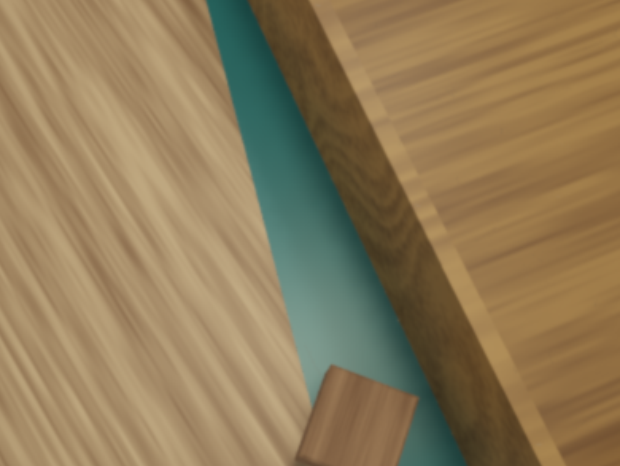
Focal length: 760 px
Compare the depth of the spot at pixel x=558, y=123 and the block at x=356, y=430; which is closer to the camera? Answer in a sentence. Measured from the camera, the closer of the spot at pixel x=558, y=123 and the block at x=356, y=430 is the block at x=356, y=430.
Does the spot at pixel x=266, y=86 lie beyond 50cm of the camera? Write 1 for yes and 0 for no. 0
